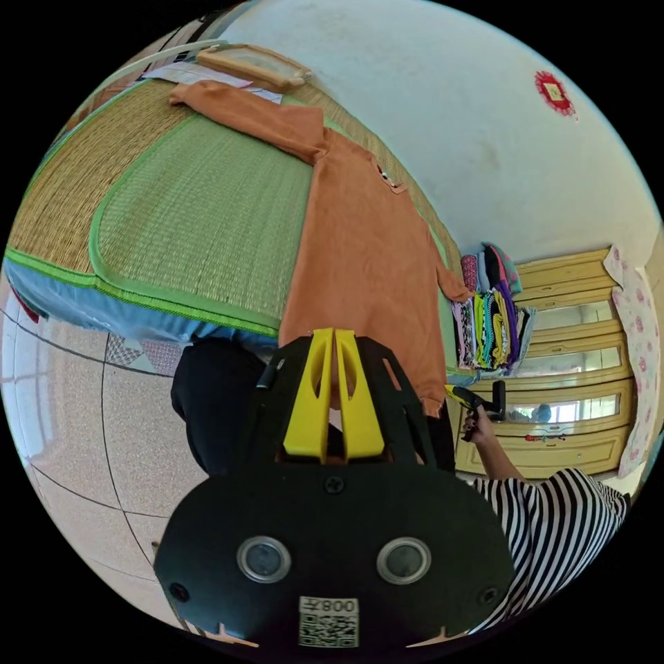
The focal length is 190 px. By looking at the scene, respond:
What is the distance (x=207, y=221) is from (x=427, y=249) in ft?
2.838

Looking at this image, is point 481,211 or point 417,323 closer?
point 417,323

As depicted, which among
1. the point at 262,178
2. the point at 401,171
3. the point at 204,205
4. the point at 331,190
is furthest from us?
the point at 401,171

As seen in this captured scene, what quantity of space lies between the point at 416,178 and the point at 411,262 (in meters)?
0.835

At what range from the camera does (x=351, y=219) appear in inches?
18.19

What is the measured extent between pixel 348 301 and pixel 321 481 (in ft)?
1.238

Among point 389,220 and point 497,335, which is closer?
point 389,220

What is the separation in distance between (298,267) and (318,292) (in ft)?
0.194

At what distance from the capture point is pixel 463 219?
1.180 meters

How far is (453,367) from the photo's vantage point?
36.45 inches

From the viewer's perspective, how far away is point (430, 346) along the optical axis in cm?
67.2

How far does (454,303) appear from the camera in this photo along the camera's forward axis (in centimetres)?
101.7

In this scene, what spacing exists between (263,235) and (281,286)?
0.321 feet

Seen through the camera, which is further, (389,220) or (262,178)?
(389,220)

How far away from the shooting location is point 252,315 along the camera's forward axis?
270 millimetres

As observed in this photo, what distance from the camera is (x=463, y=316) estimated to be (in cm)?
99.5

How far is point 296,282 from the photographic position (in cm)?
30.8

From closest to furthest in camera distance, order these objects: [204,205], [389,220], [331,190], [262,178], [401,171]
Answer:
[204,205], [262,178], [331,190], [389,220], [401,171]

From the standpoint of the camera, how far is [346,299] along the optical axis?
40.2cm

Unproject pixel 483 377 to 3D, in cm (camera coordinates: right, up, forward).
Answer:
(148.9, -39.2, 156.6)

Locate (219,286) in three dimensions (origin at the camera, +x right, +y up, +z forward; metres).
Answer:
(-0.162, 0.074, 0.241)

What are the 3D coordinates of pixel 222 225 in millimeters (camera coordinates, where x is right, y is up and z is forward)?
(-178, 180, 248)

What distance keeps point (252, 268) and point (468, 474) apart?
2498mm
